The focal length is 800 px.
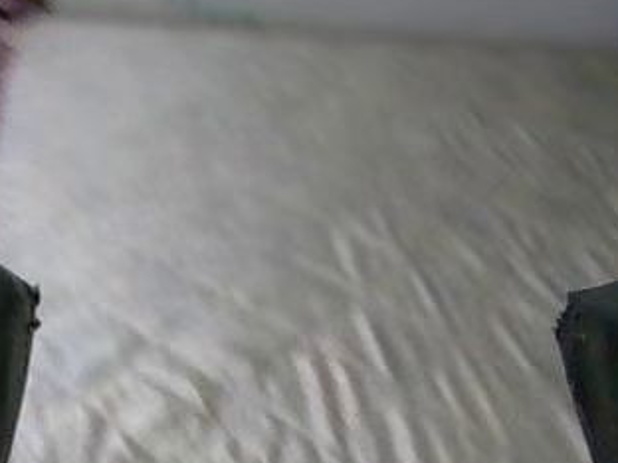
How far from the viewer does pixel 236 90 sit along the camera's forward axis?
44.81 inches

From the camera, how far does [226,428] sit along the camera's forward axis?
0.610 m

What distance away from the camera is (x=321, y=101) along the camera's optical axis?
115.0 centimetres

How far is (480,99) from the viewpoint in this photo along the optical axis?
48.82 inches

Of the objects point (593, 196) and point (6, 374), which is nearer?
point (6, 374)

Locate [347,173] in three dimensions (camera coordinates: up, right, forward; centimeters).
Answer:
(6.9, 4.5, 98.2)

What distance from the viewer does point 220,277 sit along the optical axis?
30.19 inches

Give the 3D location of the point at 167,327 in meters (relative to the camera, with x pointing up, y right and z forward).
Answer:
(-0.084, -0.124, 0.696)

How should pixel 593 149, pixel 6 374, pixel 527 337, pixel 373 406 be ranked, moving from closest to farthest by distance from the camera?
pixel 6 374, pixel 373 406, pixel 527 337, pixel 593 149

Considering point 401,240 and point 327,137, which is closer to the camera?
point 401,240

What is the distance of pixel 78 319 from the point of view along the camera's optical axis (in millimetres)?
684

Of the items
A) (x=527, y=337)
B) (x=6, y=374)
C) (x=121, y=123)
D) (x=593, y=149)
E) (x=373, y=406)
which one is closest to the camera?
(x=6, y=374)

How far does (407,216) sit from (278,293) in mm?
224

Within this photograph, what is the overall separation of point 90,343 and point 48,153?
1.080ft

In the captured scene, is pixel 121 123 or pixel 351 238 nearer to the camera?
pixel 351 238

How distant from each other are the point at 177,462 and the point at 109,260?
253 mm

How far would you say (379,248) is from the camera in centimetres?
85.6

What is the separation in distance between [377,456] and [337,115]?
1.960 feet

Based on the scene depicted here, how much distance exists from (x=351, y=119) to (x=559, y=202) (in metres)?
0.292

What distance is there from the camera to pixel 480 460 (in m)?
0.629

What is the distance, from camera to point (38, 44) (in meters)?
1.163

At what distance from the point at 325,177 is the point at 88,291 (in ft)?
1.153

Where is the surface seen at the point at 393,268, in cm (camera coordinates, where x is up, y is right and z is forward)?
(-3.8, 8.4, 83.2)
